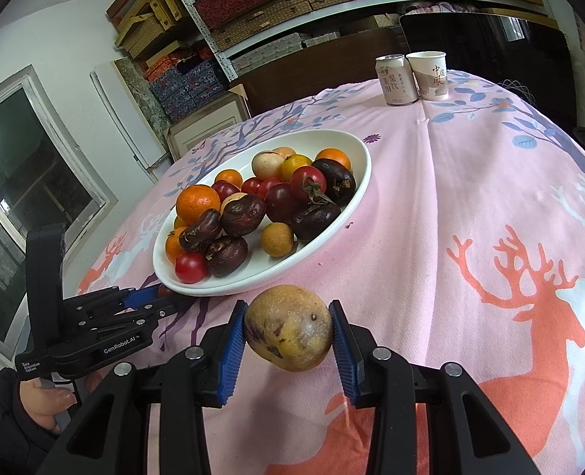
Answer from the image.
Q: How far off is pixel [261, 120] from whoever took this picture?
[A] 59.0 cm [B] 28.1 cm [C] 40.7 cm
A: A
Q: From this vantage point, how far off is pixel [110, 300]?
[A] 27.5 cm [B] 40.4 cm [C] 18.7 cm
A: C
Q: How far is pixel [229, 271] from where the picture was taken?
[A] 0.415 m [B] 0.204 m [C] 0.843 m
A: B
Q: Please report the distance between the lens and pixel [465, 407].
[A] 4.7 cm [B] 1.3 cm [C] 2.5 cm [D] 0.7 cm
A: A
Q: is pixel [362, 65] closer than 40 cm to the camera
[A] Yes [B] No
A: B
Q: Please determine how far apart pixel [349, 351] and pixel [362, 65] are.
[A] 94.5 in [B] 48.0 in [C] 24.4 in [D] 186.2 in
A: B
